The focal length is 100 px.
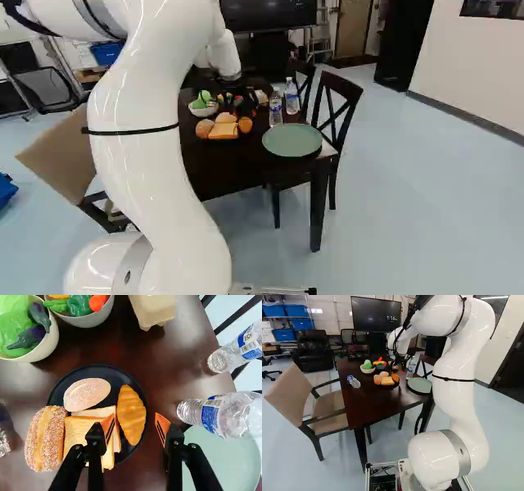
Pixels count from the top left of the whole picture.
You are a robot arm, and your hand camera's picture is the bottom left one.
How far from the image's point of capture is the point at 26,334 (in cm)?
17.2

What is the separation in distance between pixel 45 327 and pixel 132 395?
0.221 metres

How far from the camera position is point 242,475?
0.243 metres

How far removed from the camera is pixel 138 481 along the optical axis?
24.6cm

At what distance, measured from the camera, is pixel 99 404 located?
0.249m

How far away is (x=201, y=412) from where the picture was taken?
17.0 cm

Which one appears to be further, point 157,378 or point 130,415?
point 157,378

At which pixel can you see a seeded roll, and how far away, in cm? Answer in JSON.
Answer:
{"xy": [87, 394], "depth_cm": 20.5}

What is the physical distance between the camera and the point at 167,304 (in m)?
0.212

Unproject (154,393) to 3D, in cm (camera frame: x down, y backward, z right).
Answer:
(-1.0, -26.3, 5.2)

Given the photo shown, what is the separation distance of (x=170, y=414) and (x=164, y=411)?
1.8cm

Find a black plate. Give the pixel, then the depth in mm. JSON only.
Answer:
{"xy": [105, 370], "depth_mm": 253}

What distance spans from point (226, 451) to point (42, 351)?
52.3 centimetres

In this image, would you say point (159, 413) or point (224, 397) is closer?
point (224, 397)

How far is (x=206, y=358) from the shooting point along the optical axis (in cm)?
27.2

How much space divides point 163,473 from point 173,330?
1.277 ft

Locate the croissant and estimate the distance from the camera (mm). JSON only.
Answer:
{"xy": [131, 414], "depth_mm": 211}

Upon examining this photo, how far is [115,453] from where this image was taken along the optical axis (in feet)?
0.793

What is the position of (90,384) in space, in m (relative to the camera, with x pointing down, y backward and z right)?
(-0.027, -0.206, -0.095)

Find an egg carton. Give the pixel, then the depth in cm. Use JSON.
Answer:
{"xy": [153, 309], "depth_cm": 21.2}

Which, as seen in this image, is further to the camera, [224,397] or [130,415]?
[130,415]
